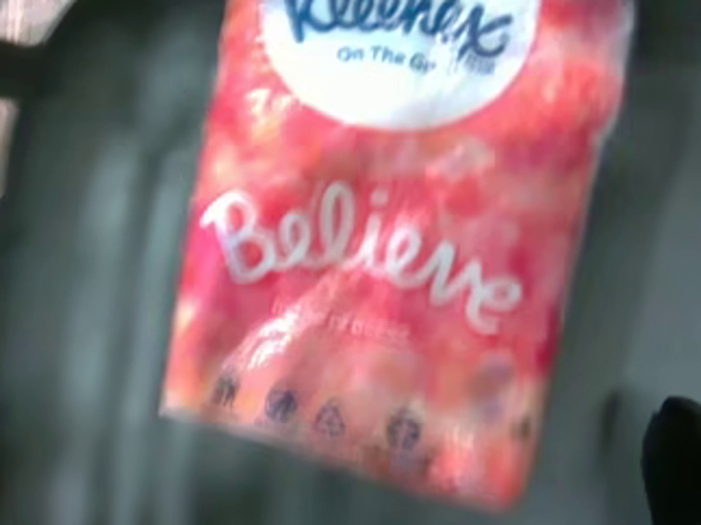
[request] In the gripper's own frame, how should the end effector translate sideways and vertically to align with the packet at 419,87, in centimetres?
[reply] 1.9 centimetres to the right, 4.2 centimetres up
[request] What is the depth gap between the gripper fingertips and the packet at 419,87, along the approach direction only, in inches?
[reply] 0.9 inches
